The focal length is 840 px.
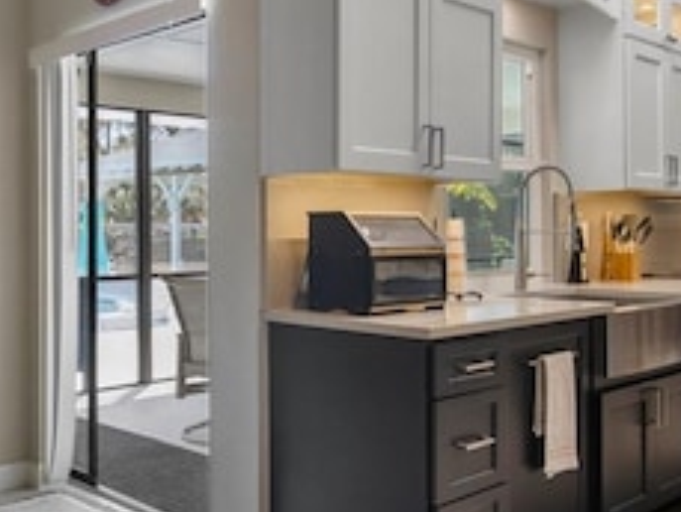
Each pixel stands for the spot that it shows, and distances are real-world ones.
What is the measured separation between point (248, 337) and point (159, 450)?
6.63 ft

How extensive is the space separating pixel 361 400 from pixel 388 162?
81cm

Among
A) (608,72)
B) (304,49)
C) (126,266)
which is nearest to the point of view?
(304,49)

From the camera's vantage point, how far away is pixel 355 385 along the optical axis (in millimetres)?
2653

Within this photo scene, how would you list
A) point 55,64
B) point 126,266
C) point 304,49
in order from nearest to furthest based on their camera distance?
point 304,49 → point 55,64 → point 126,266

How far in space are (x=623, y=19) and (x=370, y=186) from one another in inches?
78.3

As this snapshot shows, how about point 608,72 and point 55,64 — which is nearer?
point 55,64

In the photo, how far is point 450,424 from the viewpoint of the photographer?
257 centimetres

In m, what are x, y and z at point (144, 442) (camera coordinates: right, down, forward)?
(-1.17, 1.09, 4.82)

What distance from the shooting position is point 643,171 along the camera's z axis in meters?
4.67

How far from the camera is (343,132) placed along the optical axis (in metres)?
2.70

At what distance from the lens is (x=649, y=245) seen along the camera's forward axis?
5.45m

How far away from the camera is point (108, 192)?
245 inches

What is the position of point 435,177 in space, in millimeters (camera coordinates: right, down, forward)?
(318, -284, 3118)

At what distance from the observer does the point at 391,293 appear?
285cm

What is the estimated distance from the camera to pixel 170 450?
4643 millimetres

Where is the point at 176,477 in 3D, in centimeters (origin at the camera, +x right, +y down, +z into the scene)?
(-84, 111, 414)

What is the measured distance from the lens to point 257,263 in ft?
9.46

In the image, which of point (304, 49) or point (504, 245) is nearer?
point (304, 49)

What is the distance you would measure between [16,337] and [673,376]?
2.92 m

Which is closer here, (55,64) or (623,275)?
(55,64)

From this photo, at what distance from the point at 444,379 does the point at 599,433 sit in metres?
1.00

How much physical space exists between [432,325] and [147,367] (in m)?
4.55
